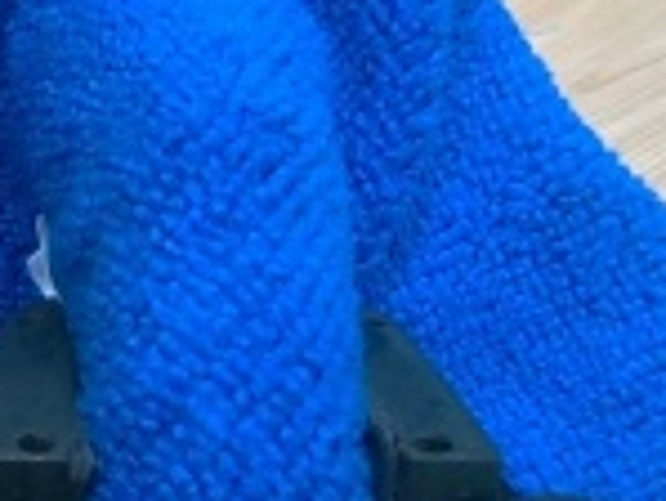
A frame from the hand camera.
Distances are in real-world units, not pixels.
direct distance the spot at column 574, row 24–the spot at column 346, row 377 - 38.0 cm
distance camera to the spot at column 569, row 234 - 12.0 cm
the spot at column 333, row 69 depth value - 10.4 cm
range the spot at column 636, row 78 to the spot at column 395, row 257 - 33.2 cm
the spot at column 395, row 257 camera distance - 11.1 cm
